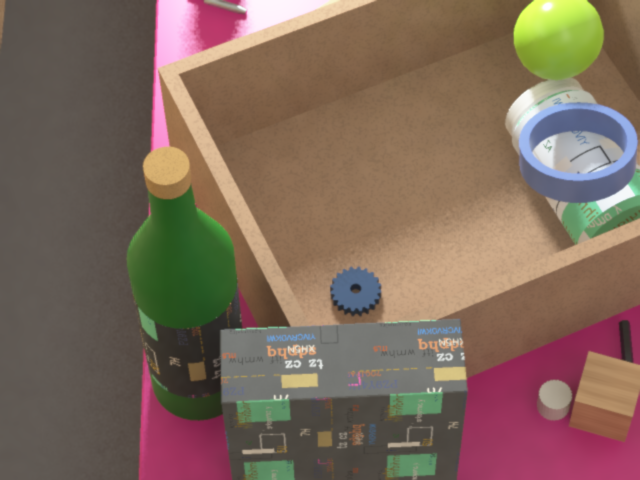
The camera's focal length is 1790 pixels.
grip width for the gear seen at (359,299): 4 cm.
range the gear seen at (359,299) to the driver bit seen at (626,341): 21 cm.
